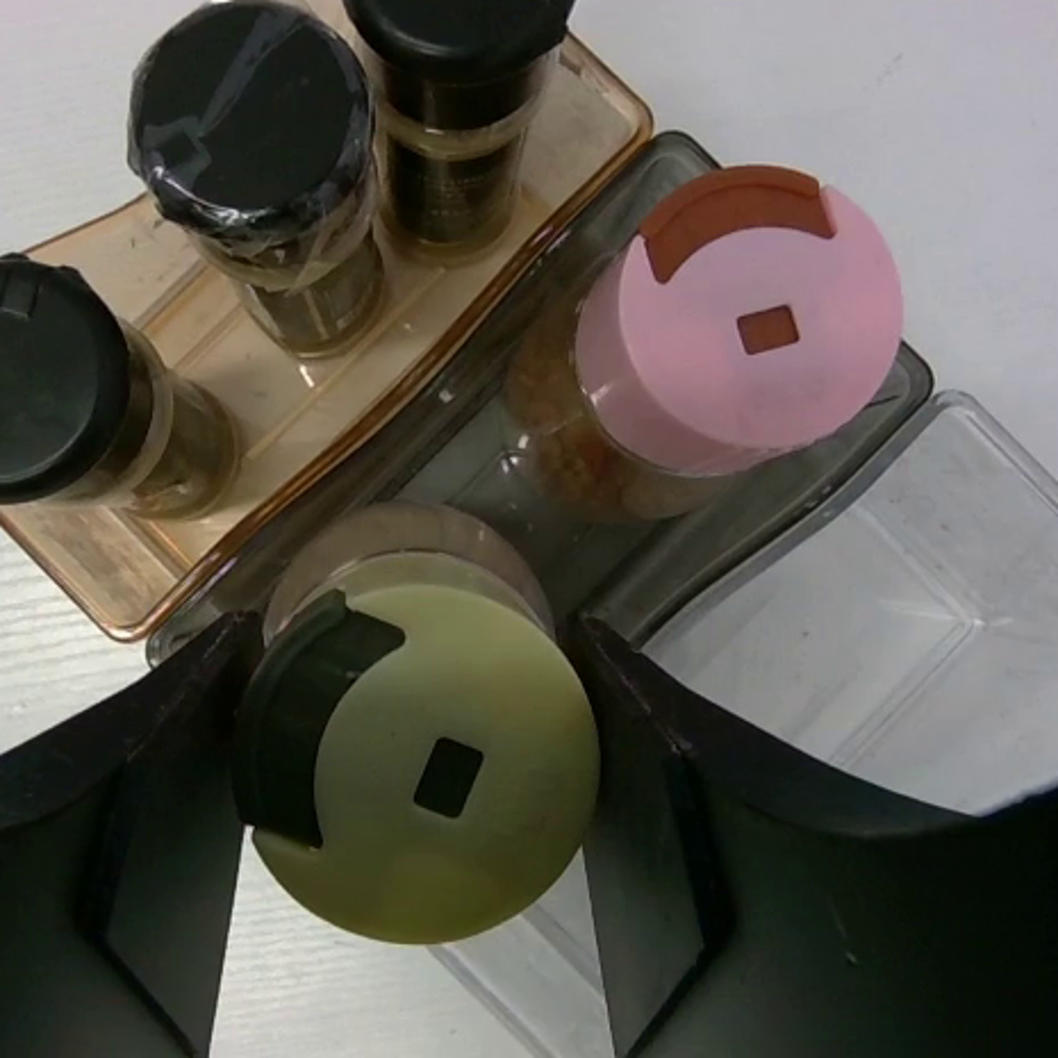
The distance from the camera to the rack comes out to 7.3 in.
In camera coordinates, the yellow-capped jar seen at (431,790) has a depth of 4.6 in.
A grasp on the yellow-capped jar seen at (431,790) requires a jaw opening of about 1.9 in.
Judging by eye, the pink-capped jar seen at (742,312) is 5.6 in from the camera.
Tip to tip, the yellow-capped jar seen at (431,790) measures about 2.6 in.
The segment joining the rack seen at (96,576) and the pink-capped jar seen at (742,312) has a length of 5.3 in.
